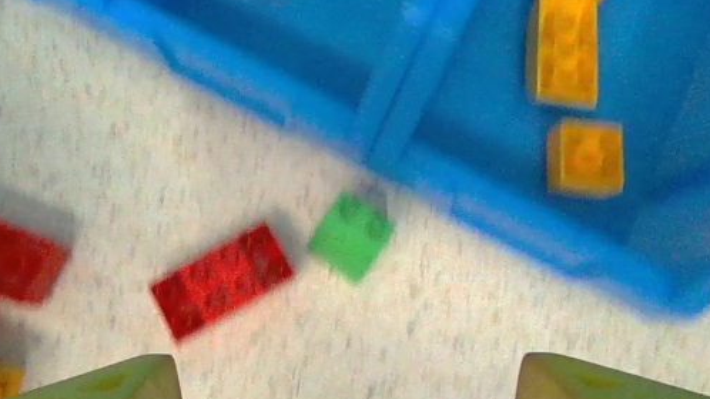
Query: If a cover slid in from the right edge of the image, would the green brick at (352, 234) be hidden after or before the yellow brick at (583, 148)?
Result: After.
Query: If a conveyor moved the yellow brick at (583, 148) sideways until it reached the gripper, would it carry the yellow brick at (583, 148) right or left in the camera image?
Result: Left.
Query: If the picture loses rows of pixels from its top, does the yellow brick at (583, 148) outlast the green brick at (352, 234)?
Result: No.
